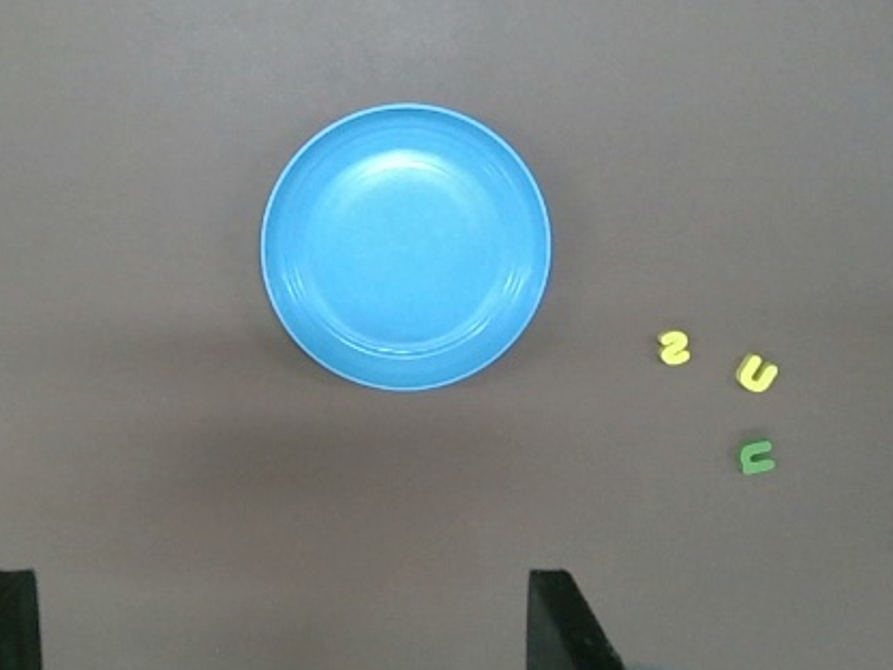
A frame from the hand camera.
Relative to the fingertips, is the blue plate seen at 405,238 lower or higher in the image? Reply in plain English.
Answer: The blue plate seen at 405,238 is higher in the image.
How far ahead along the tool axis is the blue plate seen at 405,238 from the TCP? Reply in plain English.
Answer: Projected onto the approach axis, the distance from the fingertips to the blue plate seen at 405,238 comes to 0.425 meters.
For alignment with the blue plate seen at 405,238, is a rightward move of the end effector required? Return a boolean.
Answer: true
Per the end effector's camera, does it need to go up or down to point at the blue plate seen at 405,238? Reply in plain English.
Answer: To face the blue plate seen at 405,238 head-on, the arm should shift in its camera frame up.
